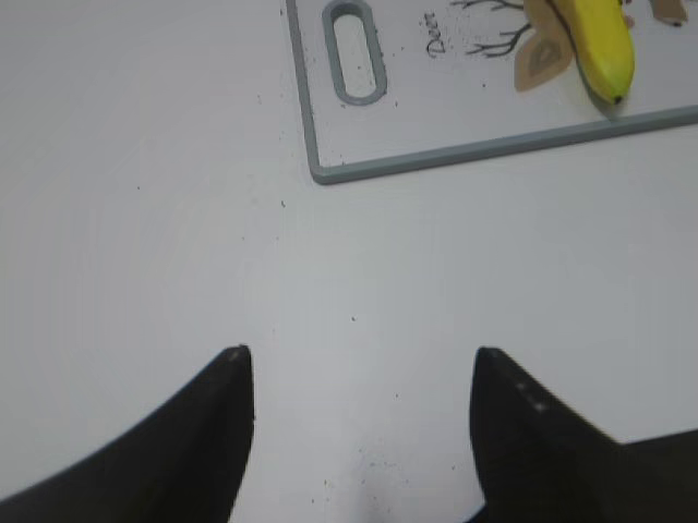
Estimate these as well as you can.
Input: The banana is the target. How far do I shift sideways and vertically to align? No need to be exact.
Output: 17 cm right and 8 cm up to line up with the banana.
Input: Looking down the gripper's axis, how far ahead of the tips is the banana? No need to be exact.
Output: Roughly 30 cm ahead of the tips.
